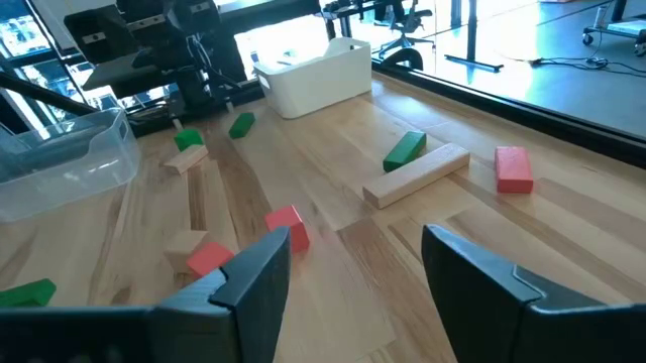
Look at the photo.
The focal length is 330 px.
Measured point to point, the green bar at x=405, y=149 and point x=214, y=178 are 25.4 centimetres apart.
Measured point to point, the long tan bar at x=416, y=173 and point x=157, y=127 are 54.1 centimetres apart.
Measured point to point, point x=549, y=272 and point x=143, y=51 are 69.6 centimetres apart.
Measured point to point, point x=254, y=117 and point x=249, y=243 are 34.4 centimetres apart.
Seen from the camera, of point x=254, y=117 and point x=235, y=217 the further one is point x=254, y=117.
